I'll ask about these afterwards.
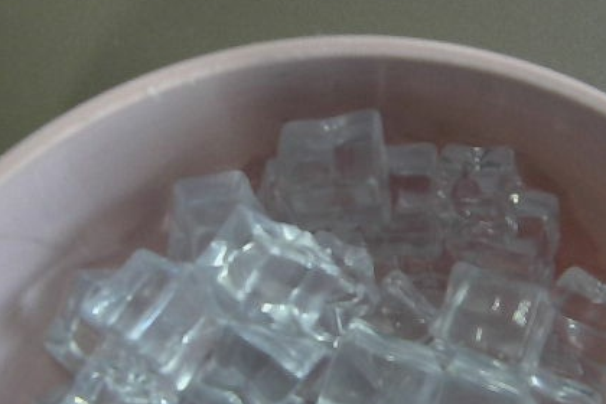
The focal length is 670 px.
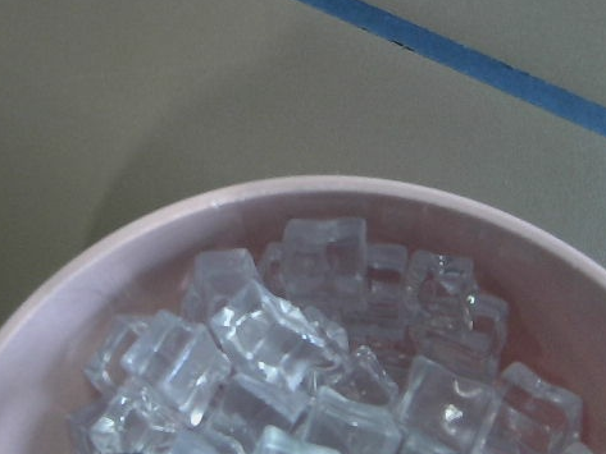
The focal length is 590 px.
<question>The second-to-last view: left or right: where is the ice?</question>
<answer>Right</answer>
